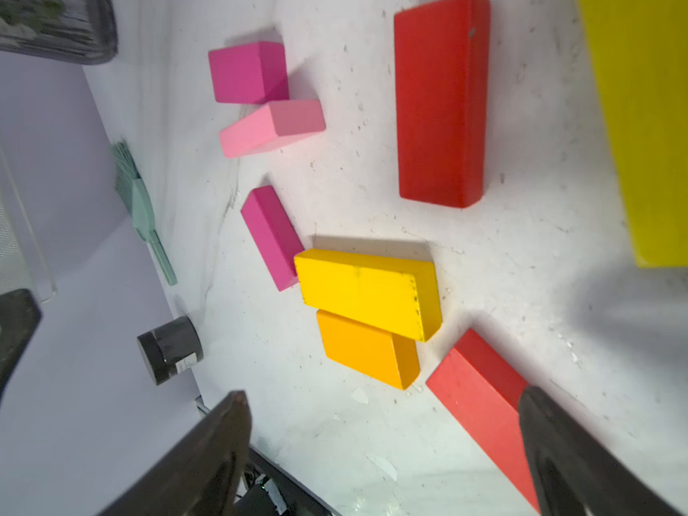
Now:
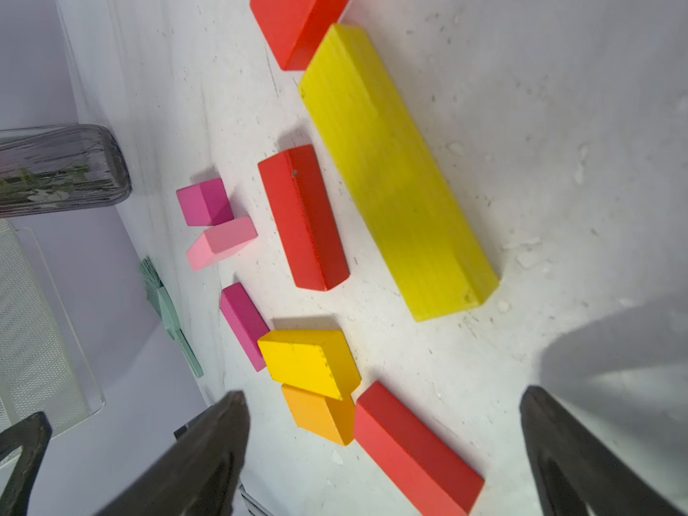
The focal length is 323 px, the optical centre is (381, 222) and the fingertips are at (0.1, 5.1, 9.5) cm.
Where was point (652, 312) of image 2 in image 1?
out of view
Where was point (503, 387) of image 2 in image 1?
out of view
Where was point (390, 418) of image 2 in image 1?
[493, 372]
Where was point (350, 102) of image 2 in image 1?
out of view
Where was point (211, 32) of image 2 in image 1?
out of view
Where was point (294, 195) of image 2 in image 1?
[454, 66]
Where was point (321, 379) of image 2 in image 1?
[399, 313]
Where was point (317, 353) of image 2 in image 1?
[405, 283]
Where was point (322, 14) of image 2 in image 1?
out of view
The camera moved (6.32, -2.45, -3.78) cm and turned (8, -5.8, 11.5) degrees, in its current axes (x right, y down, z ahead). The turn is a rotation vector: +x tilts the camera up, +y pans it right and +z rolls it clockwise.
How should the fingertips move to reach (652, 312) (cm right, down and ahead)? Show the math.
In image 1: out of view, so can't triangulate
Depth ≈ 7.6 cm
Right of the camera = (x - centre x) * depth / focal length = (652 - 381) * 7.6 / 323 = 6.4 cm
Down from the camera = (y - centre y) * depth / focal length = (312 - 222) * 7.6 / 323 = 2.1 cm
Offset = (right, down, depth) - fingertips = (6.4, 2.1, 7.6) - (0.1, 5.1, 9.5) = (6.3, -3.0, -1.9) cm
Between the fingers? no
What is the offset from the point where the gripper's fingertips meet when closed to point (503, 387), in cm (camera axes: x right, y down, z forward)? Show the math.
In image 1: out of view, so can't triangulate
Depth ≈ 11.2 cm
Right of the camera ≈ 4.2 cm
Down from the camera ≈ 5.3 cm
Offset = (right, down, depth) - fingertips = (4.2, 5.3, 11.2) - (0.1, 5.1, 9.5) = (4.1, 0.2, 1.7) cm
Between the fingers? maybe
